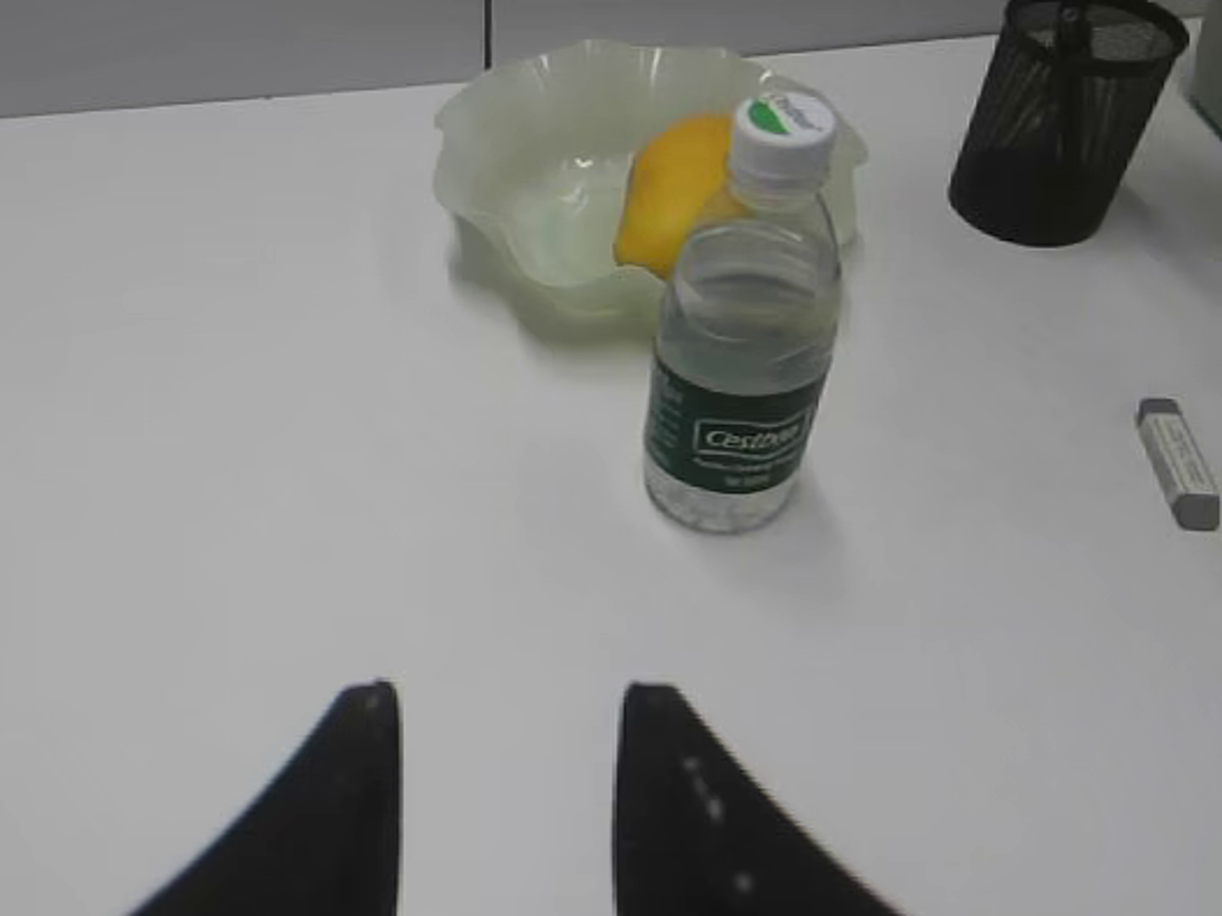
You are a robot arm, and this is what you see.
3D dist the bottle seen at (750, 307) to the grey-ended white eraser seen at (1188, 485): 21.2 cm
